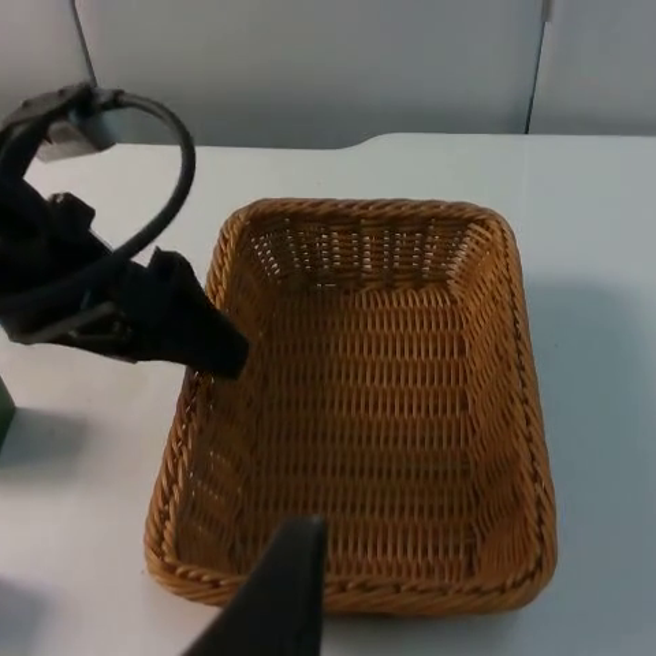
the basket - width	20.4 cm
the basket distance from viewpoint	53.6 cm
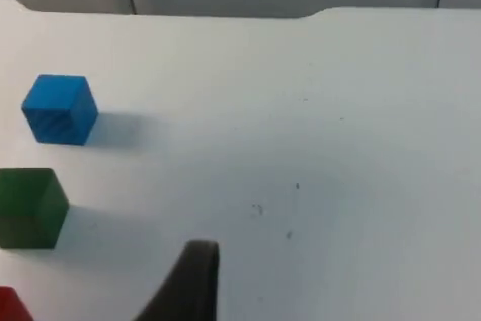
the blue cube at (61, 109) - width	7.7 cm
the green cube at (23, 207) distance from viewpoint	50.4 cm
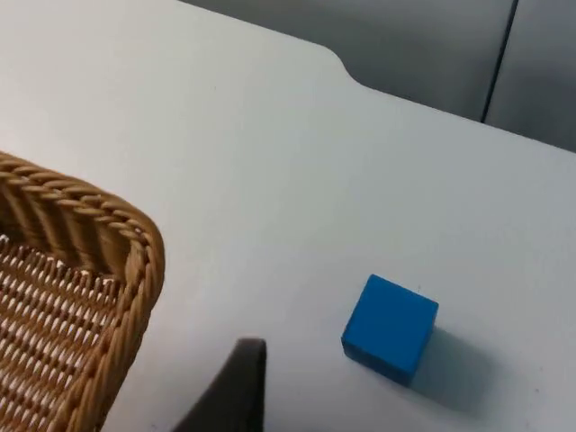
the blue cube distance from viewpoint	36.0 cm
